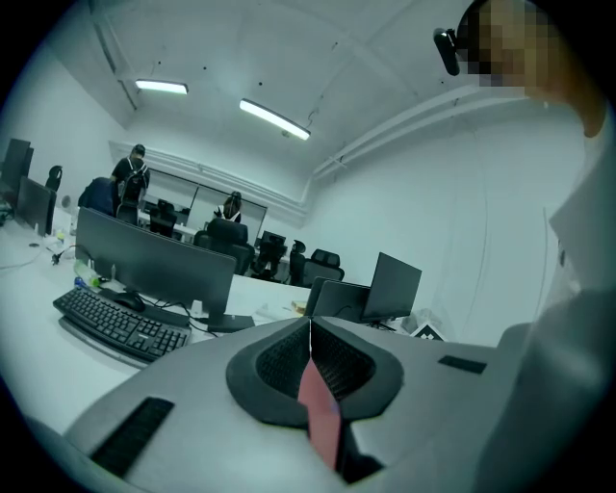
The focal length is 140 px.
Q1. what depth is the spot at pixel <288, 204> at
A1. 3.39 m.

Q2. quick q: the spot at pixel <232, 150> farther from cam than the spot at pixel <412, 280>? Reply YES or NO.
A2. YES.

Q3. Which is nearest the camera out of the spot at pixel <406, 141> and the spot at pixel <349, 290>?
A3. The spot at pixel <349, 290>.

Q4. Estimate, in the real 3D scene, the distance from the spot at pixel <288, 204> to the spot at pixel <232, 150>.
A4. 1.79 m.

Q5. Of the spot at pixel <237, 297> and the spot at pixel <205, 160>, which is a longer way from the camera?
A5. The spot at pixel <205, 160>.

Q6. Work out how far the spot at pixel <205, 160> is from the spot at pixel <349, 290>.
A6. 3.64 m.

